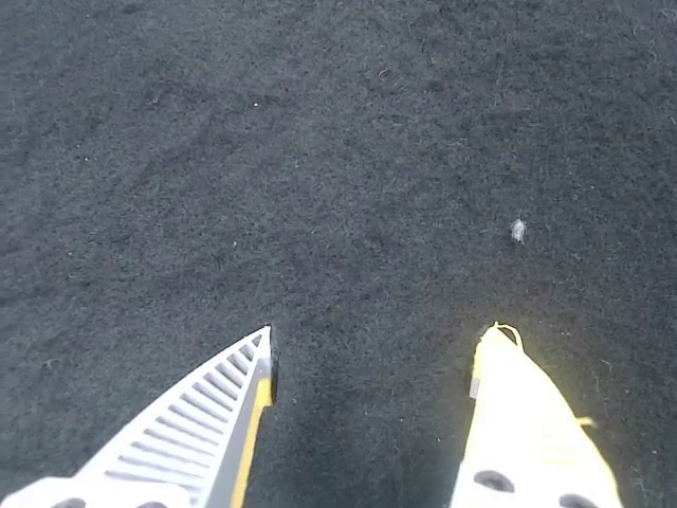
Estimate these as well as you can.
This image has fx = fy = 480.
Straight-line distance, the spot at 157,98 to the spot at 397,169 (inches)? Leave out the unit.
4.5
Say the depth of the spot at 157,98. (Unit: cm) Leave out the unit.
21.6
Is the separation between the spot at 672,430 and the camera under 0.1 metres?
No.
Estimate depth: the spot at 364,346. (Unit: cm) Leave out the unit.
17.6
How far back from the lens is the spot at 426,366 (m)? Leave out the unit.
0.172
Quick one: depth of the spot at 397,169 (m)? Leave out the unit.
0.195
